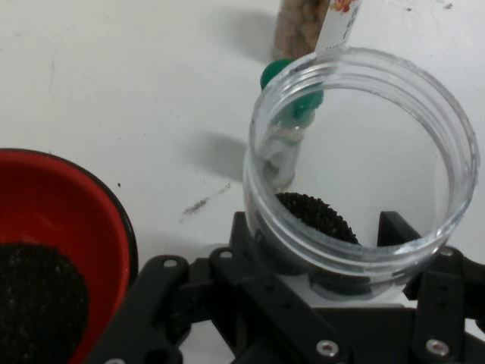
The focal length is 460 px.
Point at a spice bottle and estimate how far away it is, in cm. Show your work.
Location: (311, 26)
Opposite edges: (276, 29), (350, 29)
Size in the image = 350 − 276 = 74 px
Physical size ≈ 6.2 cm
Depth = focal length × physical size / size in the image = 460 × 6.2 / 74 = 38.5 cm
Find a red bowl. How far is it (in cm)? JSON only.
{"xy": [56, 205], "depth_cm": 27.9}
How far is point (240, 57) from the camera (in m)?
0.41
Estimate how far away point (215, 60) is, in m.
0.40
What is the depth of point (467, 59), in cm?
43.9
